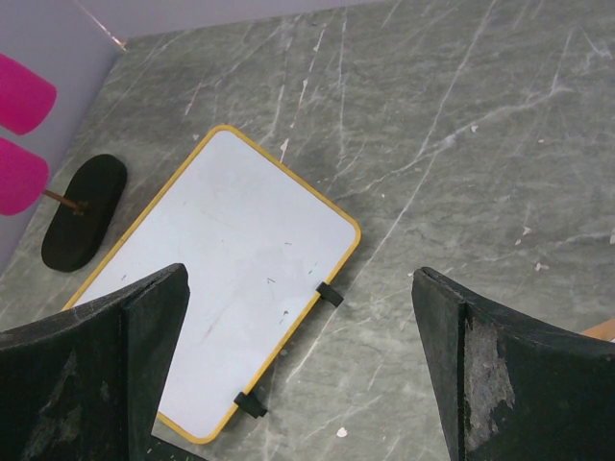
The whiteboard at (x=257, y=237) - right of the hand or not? nope
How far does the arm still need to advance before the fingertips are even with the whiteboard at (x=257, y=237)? 17.8 cm
